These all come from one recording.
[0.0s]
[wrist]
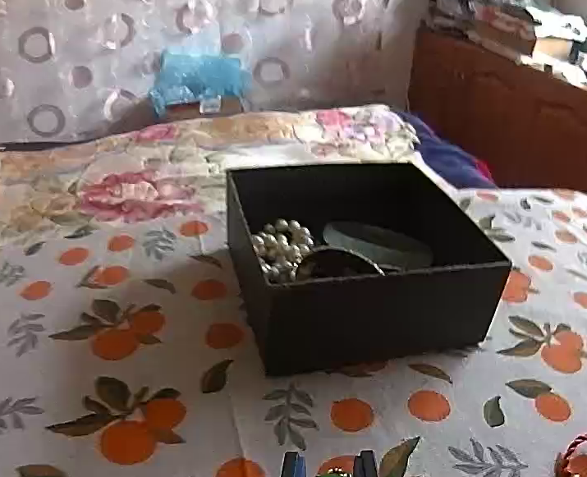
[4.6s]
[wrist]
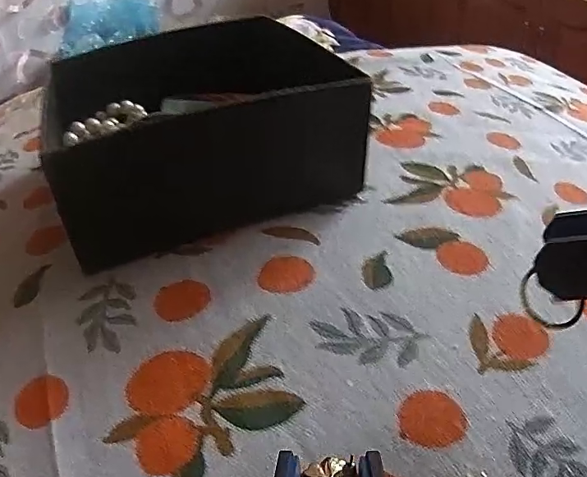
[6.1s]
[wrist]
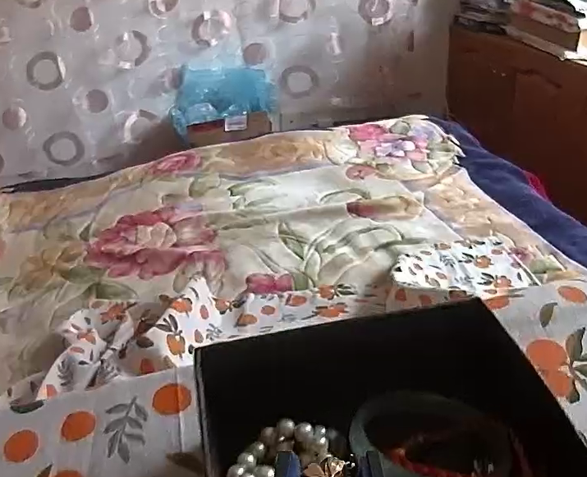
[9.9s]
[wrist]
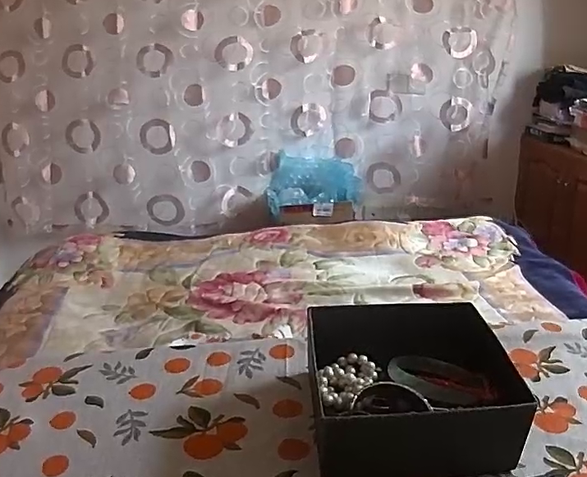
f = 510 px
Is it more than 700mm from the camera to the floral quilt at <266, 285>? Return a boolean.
true
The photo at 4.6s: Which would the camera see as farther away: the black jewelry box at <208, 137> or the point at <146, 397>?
black jewelry box at <208, 137>
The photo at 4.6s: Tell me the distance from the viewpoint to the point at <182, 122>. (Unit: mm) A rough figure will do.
171
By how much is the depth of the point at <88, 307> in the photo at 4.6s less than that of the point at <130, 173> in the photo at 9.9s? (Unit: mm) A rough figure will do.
1878
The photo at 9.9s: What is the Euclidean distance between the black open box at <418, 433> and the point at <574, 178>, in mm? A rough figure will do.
1918
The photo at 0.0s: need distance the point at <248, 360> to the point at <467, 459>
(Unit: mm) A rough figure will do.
119
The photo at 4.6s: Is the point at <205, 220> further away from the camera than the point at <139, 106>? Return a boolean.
false
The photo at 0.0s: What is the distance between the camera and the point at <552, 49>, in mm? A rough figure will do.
1595
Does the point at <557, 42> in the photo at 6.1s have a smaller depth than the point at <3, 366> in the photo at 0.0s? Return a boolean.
false
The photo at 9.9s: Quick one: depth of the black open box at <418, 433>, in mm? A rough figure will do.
255
